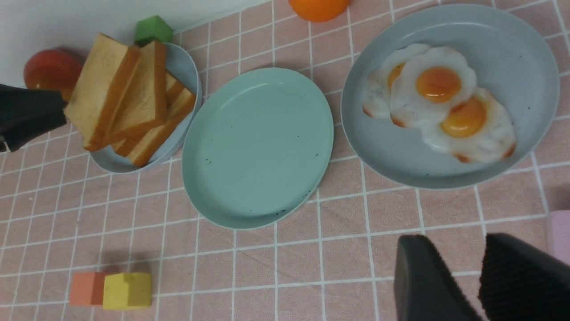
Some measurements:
Question: Along the viewing direction, how far away is pixel (x=105, y=102)? (in mm) Just the number.
Answer: 468

Question: depth from camera for pixel (x=520, y=168)
(in mm) Just the number.
Answer: 337

Question: Depth order question: does pixel (x=171, y=90) come after pixel (x=374, y=144) going away from the camera?
Answer: yes

Question: How far away does pixel (x=448, y=255) sit from the point where this was shot? (in mm) Just the number.
Answer: 338

Question: How much is the distance from pixel (x=374, y=144) to pixel (x=171, y=90)? (in mm) Just the number.
Answer: 257

Question: Depth to pixel (x=447, y=189), please. (in mm) Just the number.
Answer: 340

Question: Estimate how far pixel (x=448, y=255) lies from pixel (x=105, y=102) in the physical scene. (in mm) Just the number.
Answer: 398

Question: What is the true 3D distance from pixel (x=530, y=36) to pixel (x=520, y=168)? (in mm) Just the number.
Answer: 117

